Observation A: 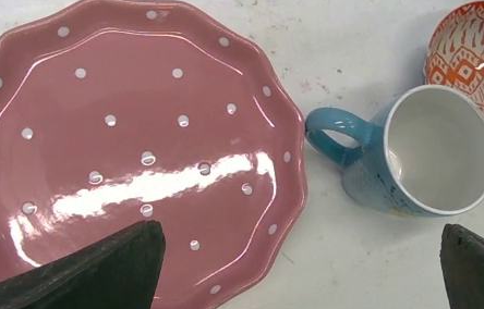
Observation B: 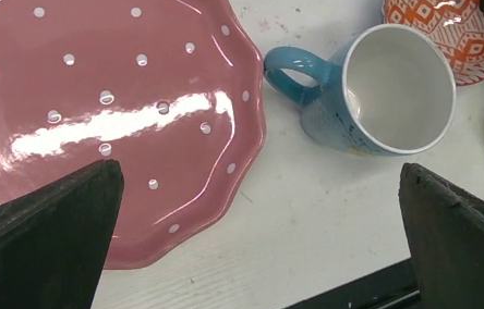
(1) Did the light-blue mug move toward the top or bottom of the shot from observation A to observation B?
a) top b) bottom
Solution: a)
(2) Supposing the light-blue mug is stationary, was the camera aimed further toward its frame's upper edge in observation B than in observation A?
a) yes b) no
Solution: b)
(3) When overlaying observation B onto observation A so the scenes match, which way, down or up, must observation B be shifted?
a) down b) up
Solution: a)
